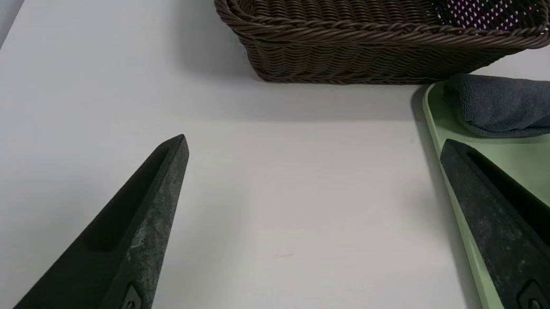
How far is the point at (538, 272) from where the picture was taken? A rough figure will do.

The depth is 7 centimetres.

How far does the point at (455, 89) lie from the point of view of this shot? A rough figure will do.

Estimated at 33 centimetres.

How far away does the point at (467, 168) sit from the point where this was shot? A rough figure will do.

It's 11 centimetres away.

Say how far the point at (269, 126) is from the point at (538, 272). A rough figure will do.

27 centimetres

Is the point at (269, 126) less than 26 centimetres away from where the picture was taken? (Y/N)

N

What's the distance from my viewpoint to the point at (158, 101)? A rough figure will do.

I'd estimate 34 centimetres.

